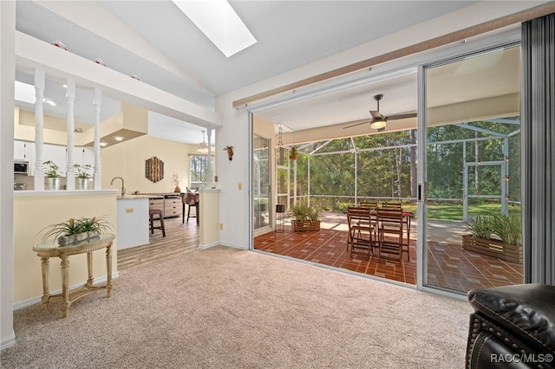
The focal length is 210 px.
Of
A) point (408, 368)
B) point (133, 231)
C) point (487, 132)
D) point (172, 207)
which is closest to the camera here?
point (408, 368)

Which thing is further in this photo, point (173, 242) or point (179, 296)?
point (173, 242)

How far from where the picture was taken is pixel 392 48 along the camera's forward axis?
2.35 metres

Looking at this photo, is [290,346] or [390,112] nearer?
[290,346]

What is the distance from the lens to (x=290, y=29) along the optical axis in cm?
257

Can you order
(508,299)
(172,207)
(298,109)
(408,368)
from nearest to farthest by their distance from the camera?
(508,299)
(408,368)
(298,109)
(172,207)

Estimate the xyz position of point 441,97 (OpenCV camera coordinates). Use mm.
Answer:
(1777, -942, 2268)

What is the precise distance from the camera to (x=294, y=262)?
309 cm

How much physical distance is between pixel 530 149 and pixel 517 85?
626 mm

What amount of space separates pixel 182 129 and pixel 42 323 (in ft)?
18.8

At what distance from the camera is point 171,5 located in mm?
2443

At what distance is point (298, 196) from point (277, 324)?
6.12 m

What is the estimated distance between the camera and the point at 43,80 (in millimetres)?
2139

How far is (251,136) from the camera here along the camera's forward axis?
12.2ft

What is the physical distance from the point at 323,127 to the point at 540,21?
188 inches

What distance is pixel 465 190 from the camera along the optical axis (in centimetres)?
217

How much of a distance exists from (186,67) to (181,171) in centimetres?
582

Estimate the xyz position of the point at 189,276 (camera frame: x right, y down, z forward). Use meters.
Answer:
(-1.08, 1.13, 2.57)

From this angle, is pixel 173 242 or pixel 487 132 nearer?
pixel 487 132

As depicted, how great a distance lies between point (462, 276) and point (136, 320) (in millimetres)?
3134

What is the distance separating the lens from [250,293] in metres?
2.17

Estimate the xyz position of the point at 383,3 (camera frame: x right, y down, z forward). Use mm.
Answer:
(1067, -1817, 2107)

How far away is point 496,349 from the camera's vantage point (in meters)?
0.83
